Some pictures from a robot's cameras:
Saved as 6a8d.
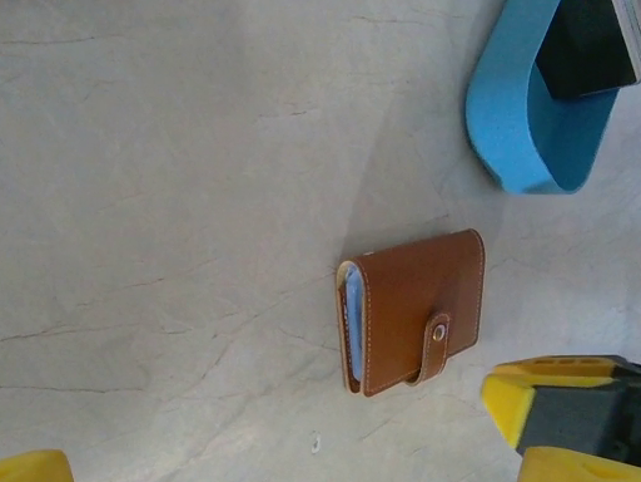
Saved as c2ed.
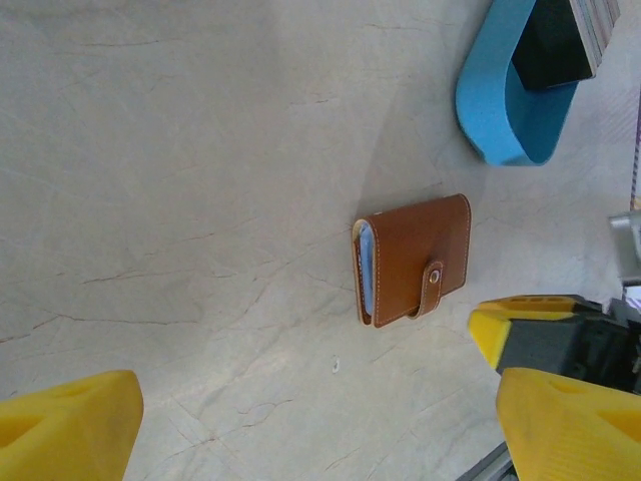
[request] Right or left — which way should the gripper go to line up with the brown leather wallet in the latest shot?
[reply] Right
